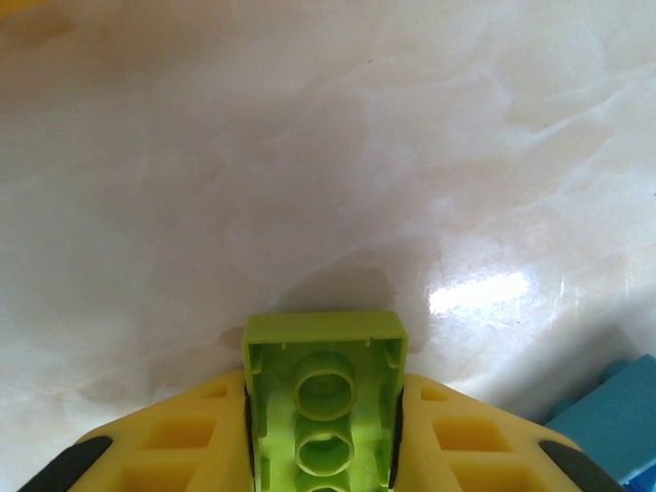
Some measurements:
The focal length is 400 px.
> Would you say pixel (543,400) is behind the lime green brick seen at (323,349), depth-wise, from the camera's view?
yep
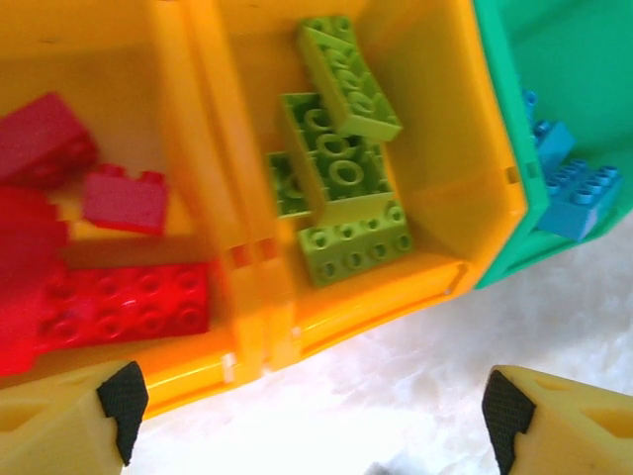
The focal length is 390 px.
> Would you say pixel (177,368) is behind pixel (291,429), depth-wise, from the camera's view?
nope
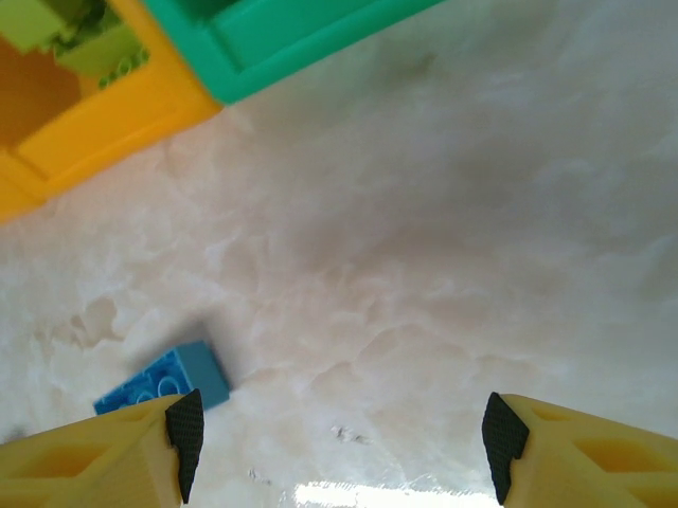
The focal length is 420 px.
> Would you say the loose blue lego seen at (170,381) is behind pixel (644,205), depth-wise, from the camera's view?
yep
